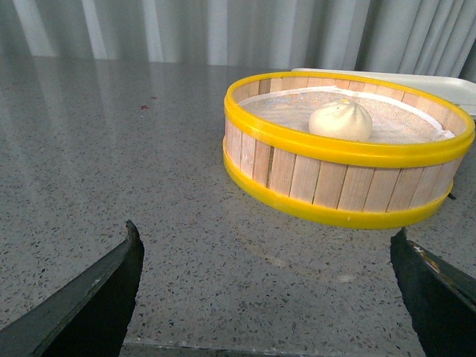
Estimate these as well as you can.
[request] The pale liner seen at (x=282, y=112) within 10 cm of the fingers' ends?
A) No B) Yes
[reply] A
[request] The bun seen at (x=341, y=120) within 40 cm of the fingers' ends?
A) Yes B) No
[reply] A
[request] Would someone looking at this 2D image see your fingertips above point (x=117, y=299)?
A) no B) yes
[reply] B
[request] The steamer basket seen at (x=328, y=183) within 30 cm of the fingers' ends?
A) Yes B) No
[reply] A
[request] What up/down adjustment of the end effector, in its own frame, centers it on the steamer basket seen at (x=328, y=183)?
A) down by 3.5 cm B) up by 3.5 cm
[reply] A
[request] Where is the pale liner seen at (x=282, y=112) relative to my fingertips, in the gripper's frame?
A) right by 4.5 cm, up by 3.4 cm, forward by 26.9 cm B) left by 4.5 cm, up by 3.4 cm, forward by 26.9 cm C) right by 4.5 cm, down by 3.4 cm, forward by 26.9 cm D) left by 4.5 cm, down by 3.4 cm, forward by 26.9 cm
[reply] C
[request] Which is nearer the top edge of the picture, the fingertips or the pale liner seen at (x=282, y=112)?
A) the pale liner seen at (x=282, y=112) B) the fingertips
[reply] A
